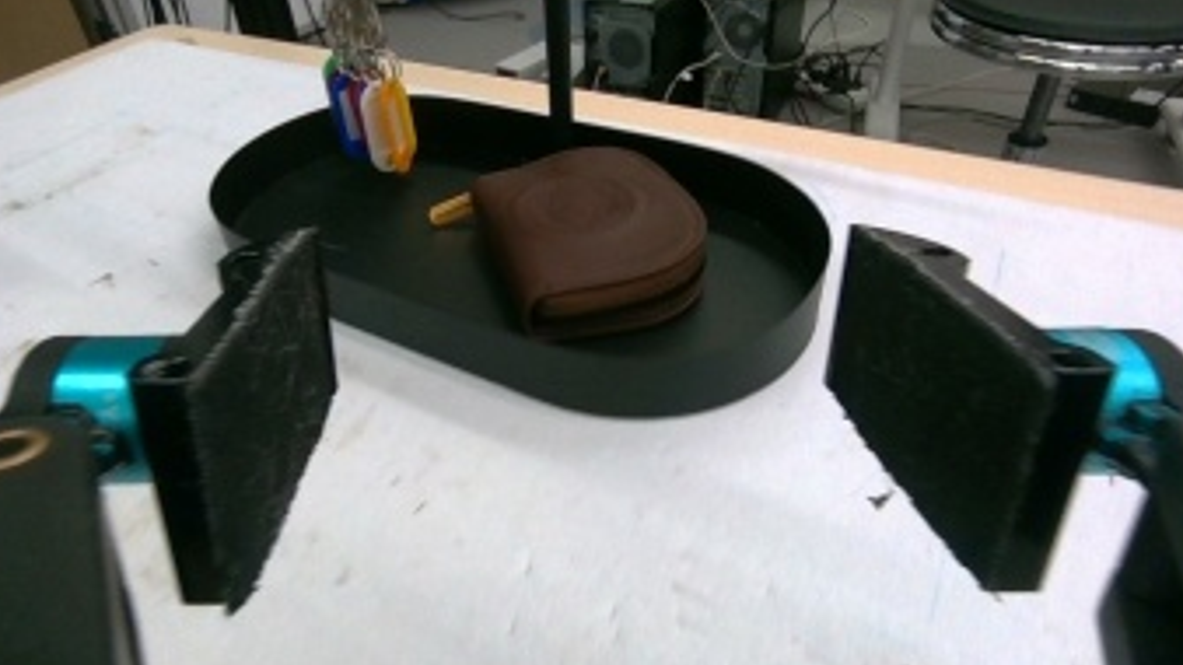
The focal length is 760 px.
The brown pouch — how wide is it in reality? Roughly is fine. -> Around 8 centimetres
Quick one: depth of the brown pouch? Roughly is fine. -> Around 32 centimetres
If I'm looking through this camera, how far away is the matte black oval metal tray? Roughly is fine. -> Around 35 centimetres
